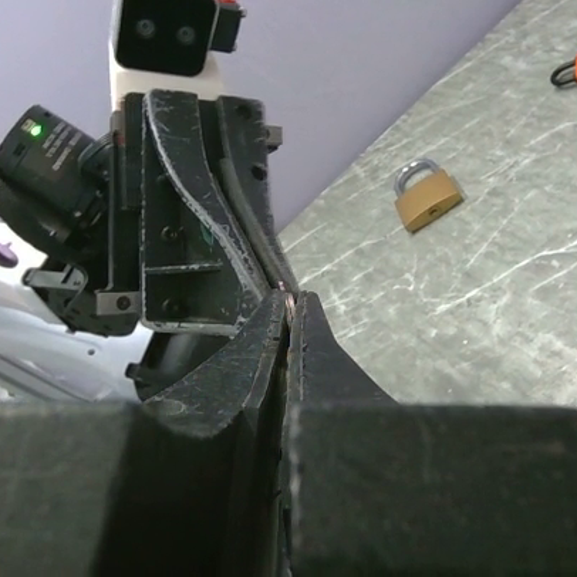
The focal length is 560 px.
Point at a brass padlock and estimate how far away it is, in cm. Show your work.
Location: (424, 201)
Endpoints: (396, 209), (447, 175)
Size in pixels = √((447 - 396)² + (209 - 175)²) = 61 px
Actual size ≈ 6.5 cm
Distance = focal length × actual size / size in pixels = 560 × 6.5 / 61 = 59.7 cm
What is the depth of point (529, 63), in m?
0.657
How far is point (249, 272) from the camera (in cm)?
18.3
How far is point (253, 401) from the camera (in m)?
0.077
